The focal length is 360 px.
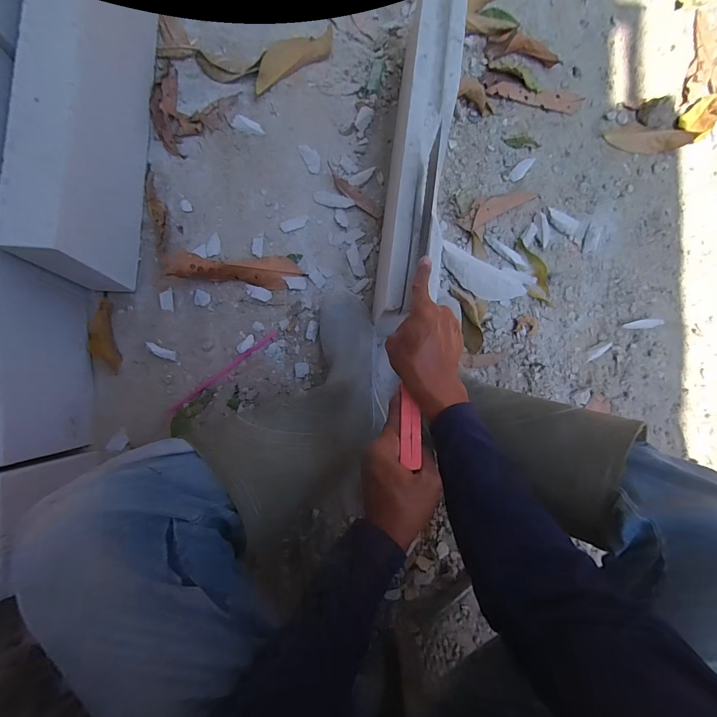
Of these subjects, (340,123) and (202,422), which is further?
(340,123)

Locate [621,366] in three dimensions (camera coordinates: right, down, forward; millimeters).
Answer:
(547, 18, 750)

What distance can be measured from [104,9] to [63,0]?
72 millimetres

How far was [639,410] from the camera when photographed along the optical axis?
0.744 meters

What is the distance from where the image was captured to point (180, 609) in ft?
1.039

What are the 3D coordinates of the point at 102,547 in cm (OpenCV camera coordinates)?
(-20.9, 15.5, 29.5)

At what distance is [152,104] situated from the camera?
2.274 ft

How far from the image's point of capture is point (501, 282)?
2.312 feet

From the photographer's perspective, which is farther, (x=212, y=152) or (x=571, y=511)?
(x=212, y=152)

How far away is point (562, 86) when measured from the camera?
821mm

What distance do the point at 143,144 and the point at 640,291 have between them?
1.038 metres

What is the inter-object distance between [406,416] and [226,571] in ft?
0.776

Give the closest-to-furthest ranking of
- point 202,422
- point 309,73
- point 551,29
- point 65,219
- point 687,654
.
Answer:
point 687,654, point 65,219, point 202,422, point 309,73, point 551,29

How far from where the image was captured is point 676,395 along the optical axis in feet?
2.479

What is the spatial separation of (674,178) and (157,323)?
1123 mm

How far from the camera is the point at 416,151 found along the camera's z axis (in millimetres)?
543

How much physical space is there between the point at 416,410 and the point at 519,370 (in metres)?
0.430

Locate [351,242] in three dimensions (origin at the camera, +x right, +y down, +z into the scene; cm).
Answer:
(-1.3, -22.8, 70.8)

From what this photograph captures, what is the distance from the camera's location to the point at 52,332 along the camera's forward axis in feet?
1.841

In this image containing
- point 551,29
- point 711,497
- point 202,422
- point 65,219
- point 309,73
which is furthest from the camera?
point 551,29

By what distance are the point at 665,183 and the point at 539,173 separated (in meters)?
0.283

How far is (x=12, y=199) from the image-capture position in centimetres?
45.0

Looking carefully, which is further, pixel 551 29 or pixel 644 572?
pixel 551 29
